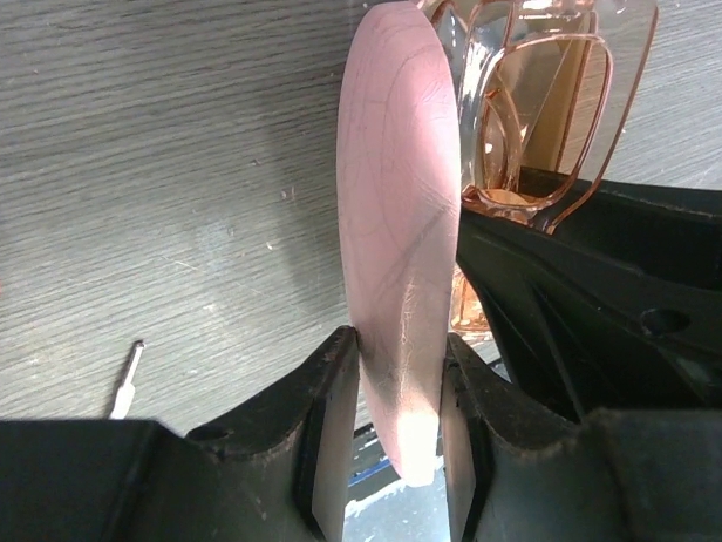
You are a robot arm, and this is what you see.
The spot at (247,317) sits 0.20 meters from the camera.
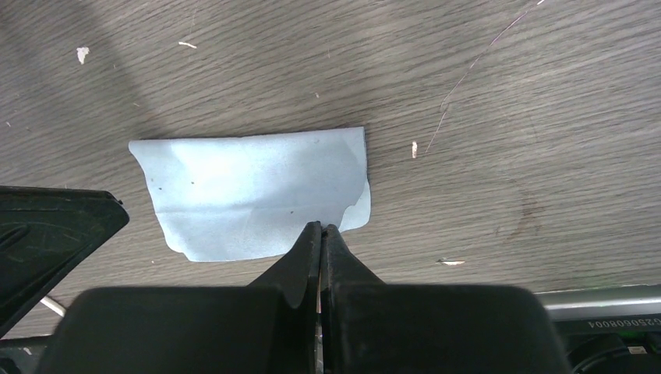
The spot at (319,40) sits 0.15 meters from the camera.
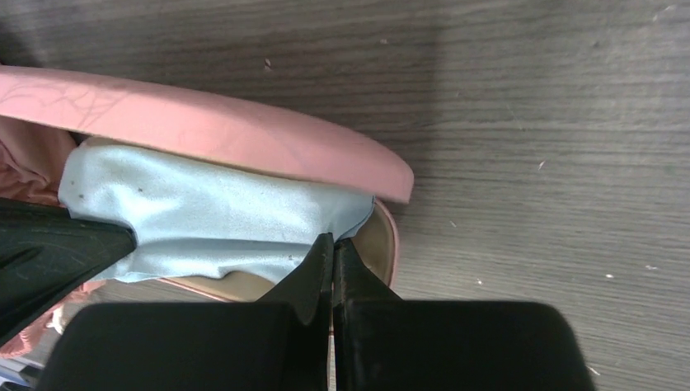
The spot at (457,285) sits 0.15 meters from the camera.
